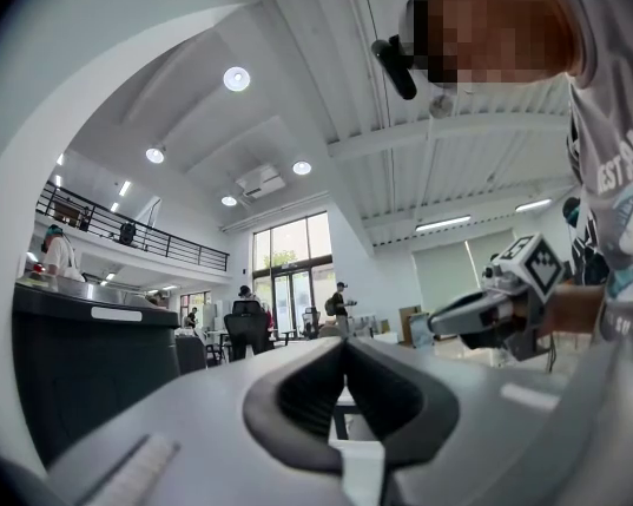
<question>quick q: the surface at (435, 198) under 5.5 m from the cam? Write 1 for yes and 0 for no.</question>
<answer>1</answer>
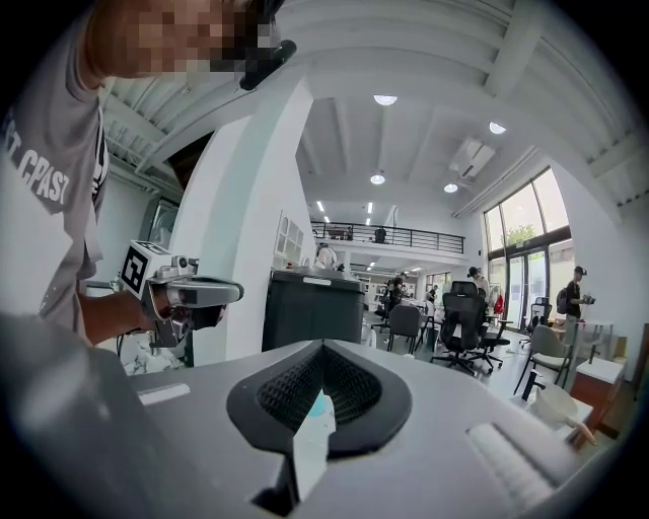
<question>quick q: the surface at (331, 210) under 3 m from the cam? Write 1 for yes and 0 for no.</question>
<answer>0</answer>
